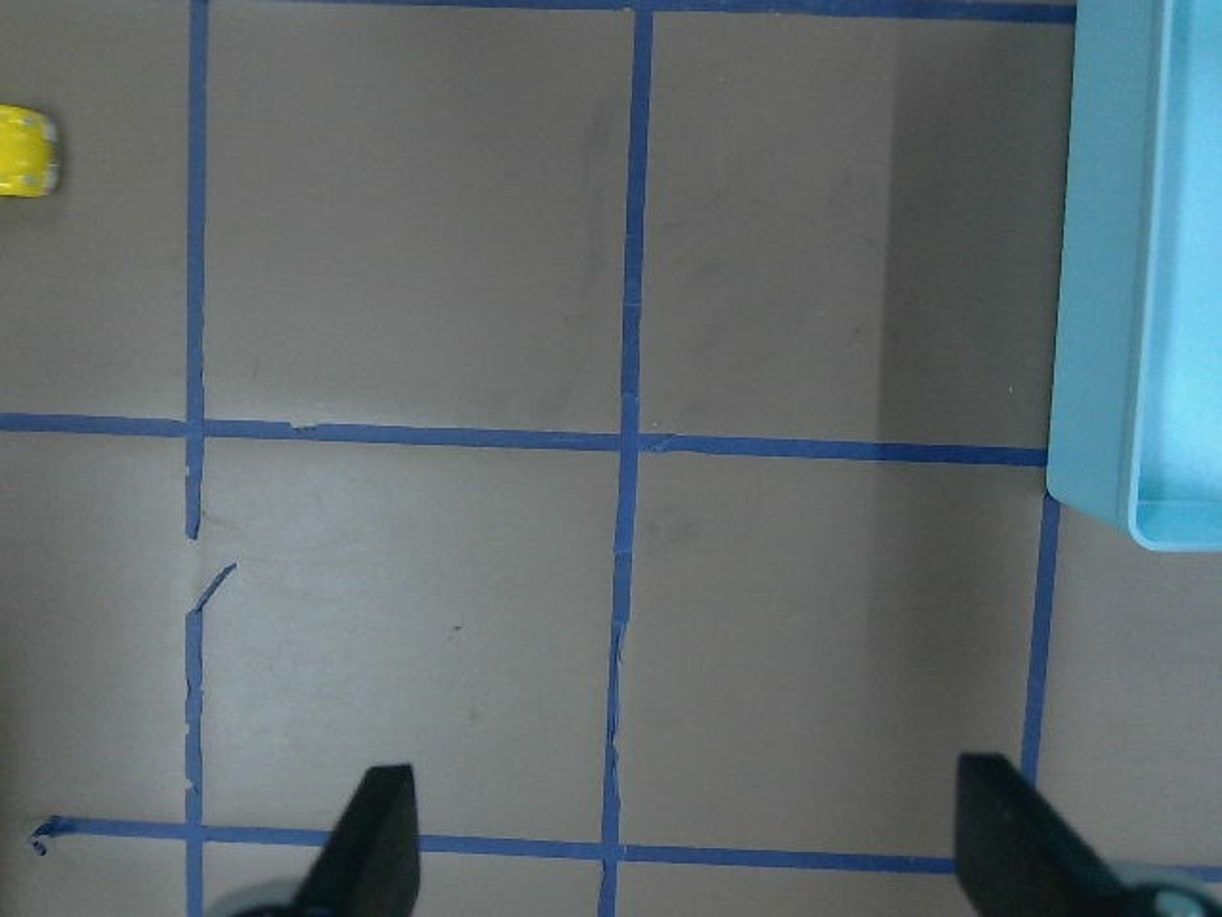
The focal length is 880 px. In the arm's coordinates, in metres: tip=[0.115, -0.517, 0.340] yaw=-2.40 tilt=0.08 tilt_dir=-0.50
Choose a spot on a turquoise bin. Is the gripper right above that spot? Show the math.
Turquoise bin: pixel (1135, 447)
Spot straight below the gripper: (654, 547)
Offset right in the picture ≈ 0.216 m
Offset up in the picture ≈ 0.055 m
Picture right, in the arm's axes = (cos(yaw), sin(yaw)) = (cos(-2.40), sin(-2.40)) = (-0.737, -0.675)
Picture up, in the arm's axes = (-sin(yaw), cos(yaw)) = (0.675, -0.737)
Move = offset right × picture right + offset up × picture up = 0.216 × (-0.737, -0.675) + 0.055 × (0.675, -0.737) = (-0.122, -0.186) m
Goal = tip + move = (0.115, -0.517) + (-0.122, -0.186) = (-0.007, -0.703) m
Length of the move = √((-0.122)² + (-0.186)²) = 0.222 m
Lined up (within 0.02 m)? 0.222 ≥ 0.02, so no
